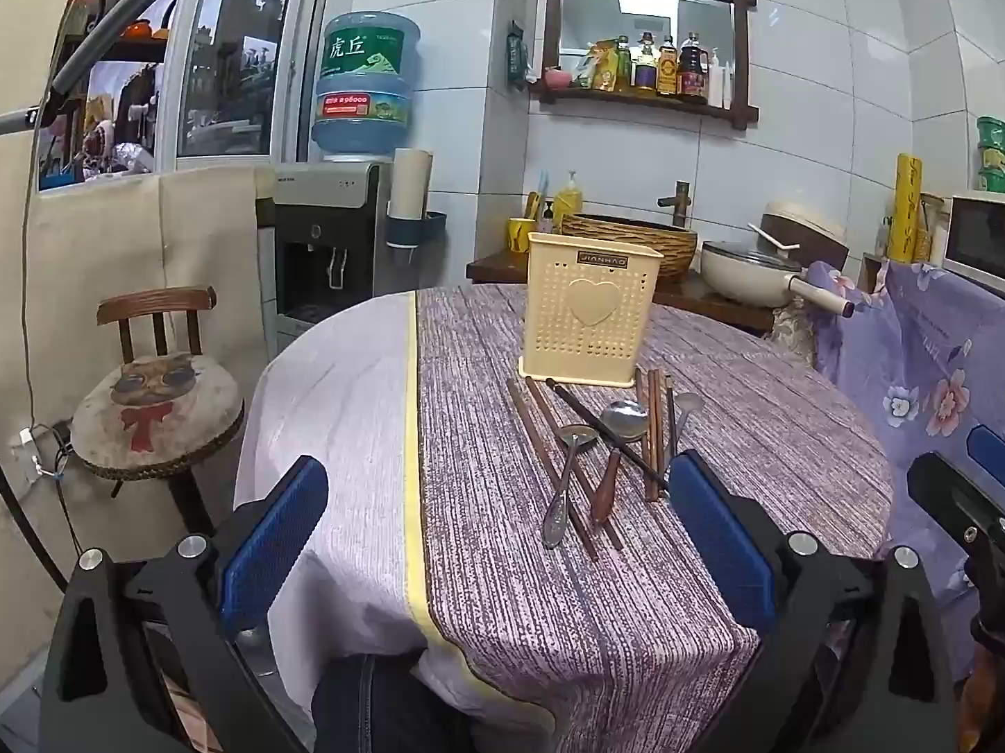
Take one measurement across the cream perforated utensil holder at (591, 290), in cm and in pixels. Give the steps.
Physical span ≈ 13.1 cm
Edges: (527, 304), (646, 319)
Apparent span = sqrt((646 - 527)^2 + (319 - 304)^2) = 120 px
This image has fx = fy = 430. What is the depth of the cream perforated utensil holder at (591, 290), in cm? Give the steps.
Depth = focal length * physical span / apparent span = 430 * 13.1 / 120 = 46.9 cm
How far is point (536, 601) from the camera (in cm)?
20.2
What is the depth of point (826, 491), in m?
0.280
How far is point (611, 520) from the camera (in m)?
0.269
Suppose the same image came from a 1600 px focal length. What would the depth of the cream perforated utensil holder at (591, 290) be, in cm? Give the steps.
Depth = focal length * physical span / apparent span = 1600 * 13.1 / 120 = 174.7 cm
